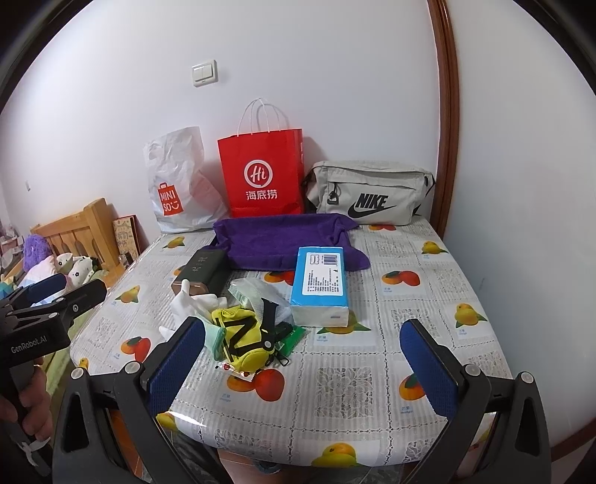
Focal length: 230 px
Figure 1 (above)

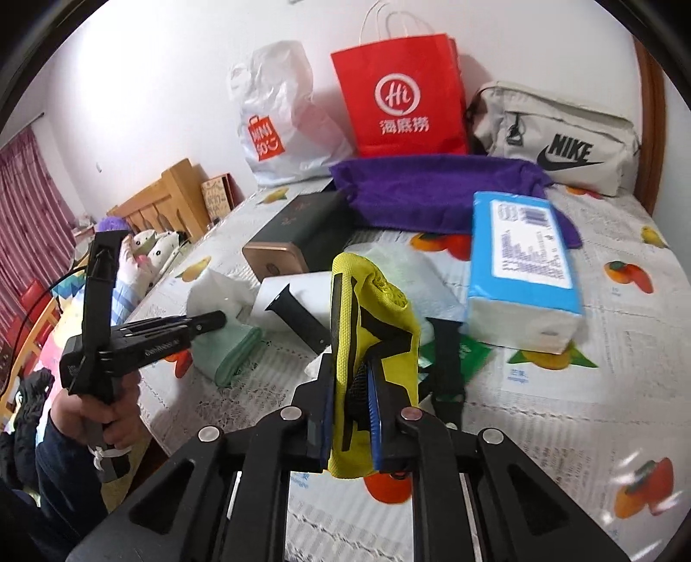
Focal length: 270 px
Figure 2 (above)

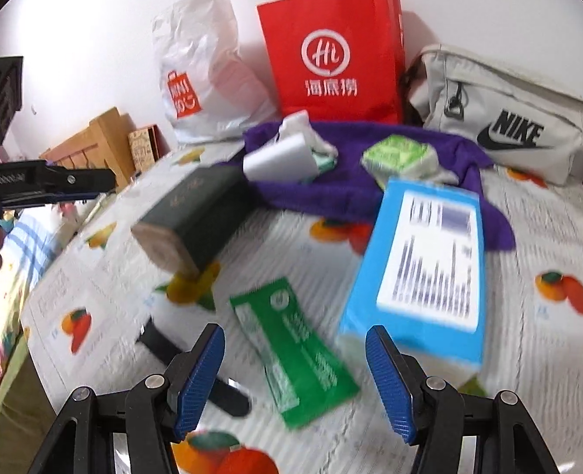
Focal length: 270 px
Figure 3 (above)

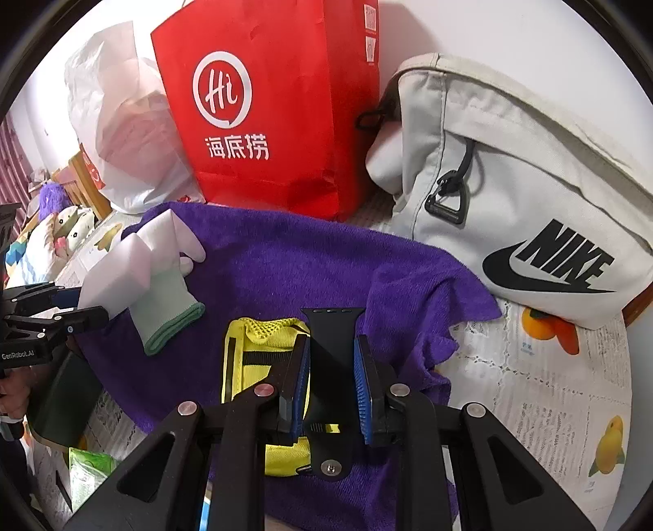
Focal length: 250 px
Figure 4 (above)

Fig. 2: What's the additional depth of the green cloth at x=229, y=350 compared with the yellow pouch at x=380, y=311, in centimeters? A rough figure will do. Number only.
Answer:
11
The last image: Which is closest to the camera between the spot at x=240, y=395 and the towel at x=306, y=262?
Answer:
spot at x=240, y=395
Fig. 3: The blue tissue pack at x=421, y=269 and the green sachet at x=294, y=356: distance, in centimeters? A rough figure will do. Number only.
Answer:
11
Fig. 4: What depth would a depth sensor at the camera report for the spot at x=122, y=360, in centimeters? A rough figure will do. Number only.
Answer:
17
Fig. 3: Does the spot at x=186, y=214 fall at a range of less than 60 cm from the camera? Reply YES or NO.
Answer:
YES.
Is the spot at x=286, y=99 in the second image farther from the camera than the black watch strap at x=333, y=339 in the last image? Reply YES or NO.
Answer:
YES.
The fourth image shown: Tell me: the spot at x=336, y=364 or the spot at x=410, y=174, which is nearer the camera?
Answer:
spot at x=336, y=364
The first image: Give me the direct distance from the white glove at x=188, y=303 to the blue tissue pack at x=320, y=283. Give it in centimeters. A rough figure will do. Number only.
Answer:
22
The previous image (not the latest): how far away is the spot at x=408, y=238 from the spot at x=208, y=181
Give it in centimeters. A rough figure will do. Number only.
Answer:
21
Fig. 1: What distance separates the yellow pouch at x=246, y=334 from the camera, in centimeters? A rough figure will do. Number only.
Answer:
32
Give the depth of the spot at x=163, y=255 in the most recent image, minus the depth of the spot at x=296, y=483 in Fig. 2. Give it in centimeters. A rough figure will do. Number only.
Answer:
4
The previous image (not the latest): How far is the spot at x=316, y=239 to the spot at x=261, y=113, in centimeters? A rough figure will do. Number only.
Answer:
35
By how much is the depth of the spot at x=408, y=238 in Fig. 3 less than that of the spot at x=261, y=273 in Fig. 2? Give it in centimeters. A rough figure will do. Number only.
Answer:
12
